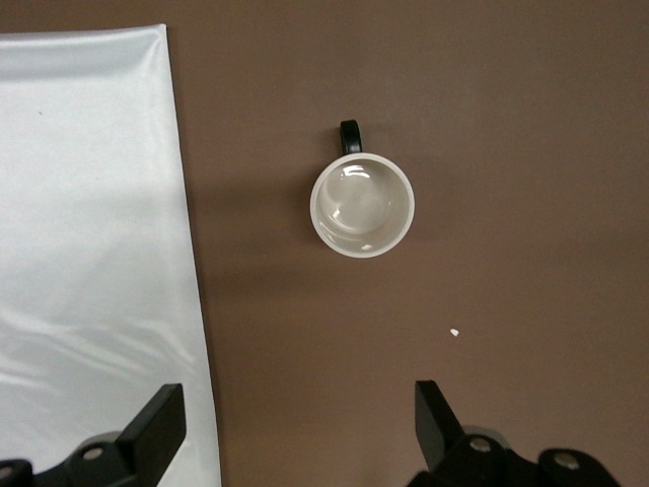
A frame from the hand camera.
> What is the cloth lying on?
The cloth is lying on the brown surface.
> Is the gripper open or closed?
The gripper is open, with its two jaws spread well apart.
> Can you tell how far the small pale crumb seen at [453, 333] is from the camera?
48.2 centimeters
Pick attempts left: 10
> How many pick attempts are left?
10 pick attempts
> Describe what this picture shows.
Seen from above, an empty white mug with a black handle sits on a brown surface, with a white cloth on the left, a tiny white scrap to the lower right of the mug, and two black gripper jaws at the bottom edge.
